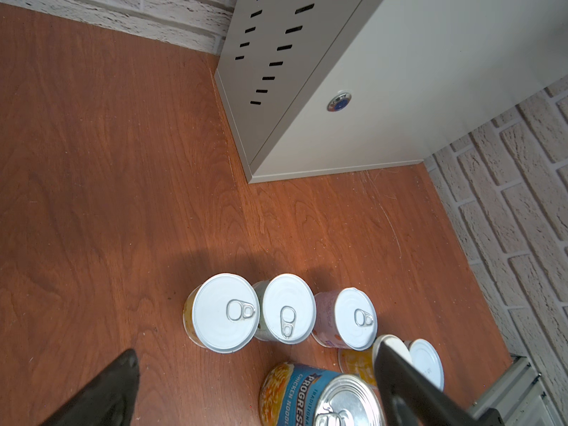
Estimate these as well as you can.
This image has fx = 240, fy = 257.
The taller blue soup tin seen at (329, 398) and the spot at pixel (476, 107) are 51.9 centimeters apart.
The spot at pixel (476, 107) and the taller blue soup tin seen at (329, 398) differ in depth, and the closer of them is the taller blue soup tin seen at (329, 398).
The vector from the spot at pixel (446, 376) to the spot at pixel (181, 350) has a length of 48.9 centimeters.
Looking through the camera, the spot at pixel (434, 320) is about 51.3 centimeters away.
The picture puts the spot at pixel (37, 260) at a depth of 22.1 centimeters.
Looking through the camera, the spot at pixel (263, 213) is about 38.9 centimeters away.
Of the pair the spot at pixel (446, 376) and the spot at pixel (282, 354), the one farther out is the spot at pixel (446, 376).
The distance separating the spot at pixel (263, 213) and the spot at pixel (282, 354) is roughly 19.4 centimeters.
